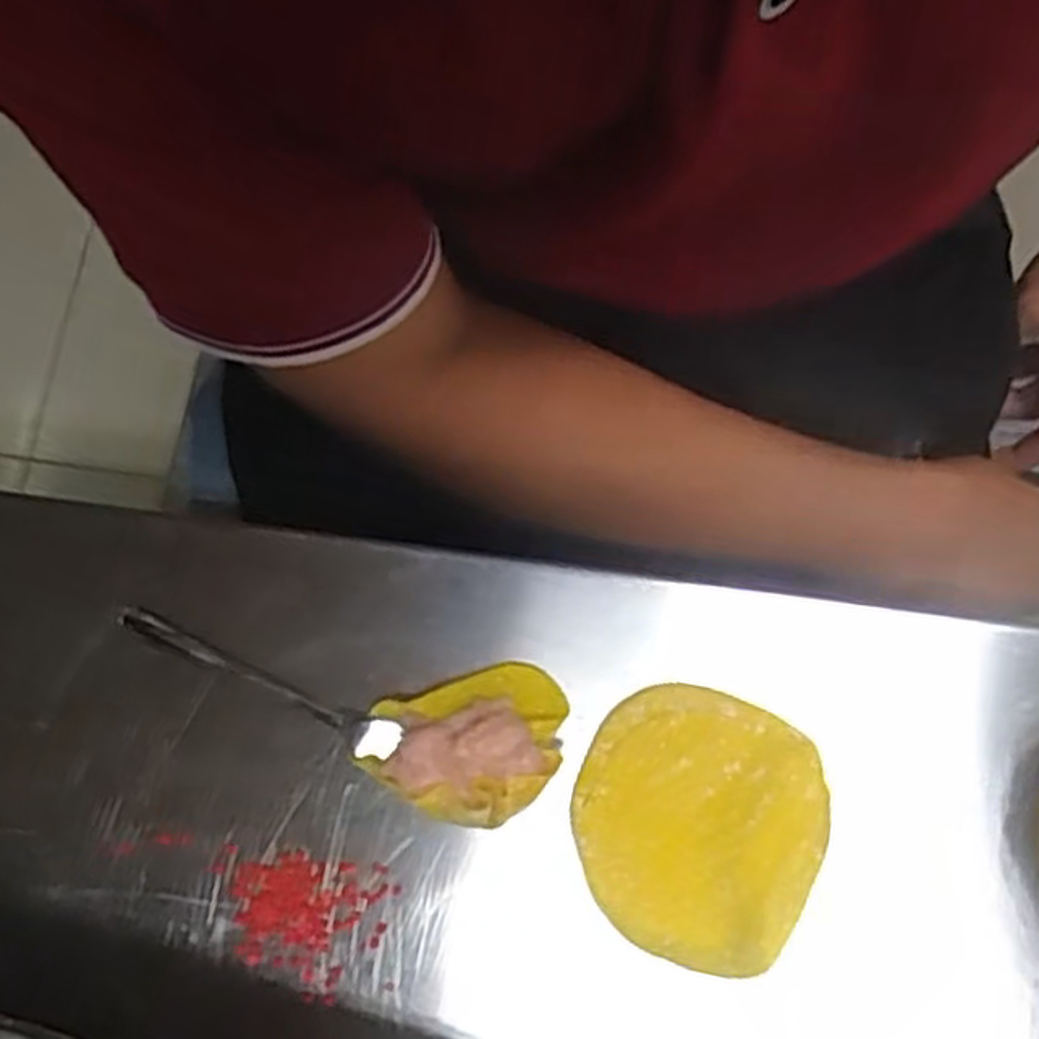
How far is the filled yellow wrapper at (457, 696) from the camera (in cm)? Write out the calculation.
Edge pixels: (357, 761), (562, 761)
True size ≈ 6.4 cm
Size in the image = 562 - 357 = 205 px
Focal length ≈ 1040 px
Depth = focal length * true size / size in the image = 1040 * 6.4 / 205 = 32.5 cm
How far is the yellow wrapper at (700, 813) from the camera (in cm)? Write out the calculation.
Edge pixels: (705, 687), (705, 974)
True size ≈ 9.1 cm
Size in the image = 974 - 687 = 287 px
Depth = focal length * true size / size in the image = 1040 * 9.1 / 287 = 33.0 cm
